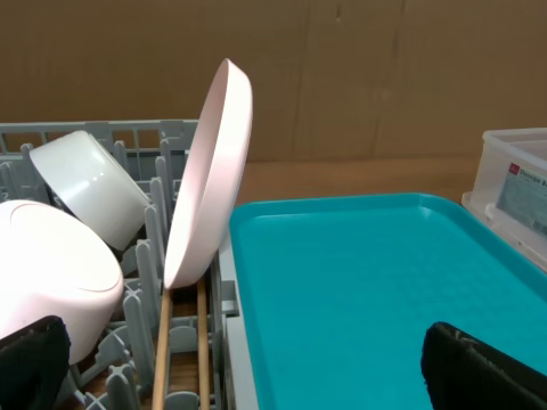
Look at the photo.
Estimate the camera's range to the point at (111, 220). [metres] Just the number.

0.293

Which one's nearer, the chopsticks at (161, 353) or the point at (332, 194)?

chopsticks at (161, 353)

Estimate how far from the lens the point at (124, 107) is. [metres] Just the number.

0.537

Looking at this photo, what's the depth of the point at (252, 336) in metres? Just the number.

0.300

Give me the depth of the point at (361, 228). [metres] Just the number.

0.457

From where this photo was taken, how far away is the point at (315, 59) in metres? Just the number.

0.559

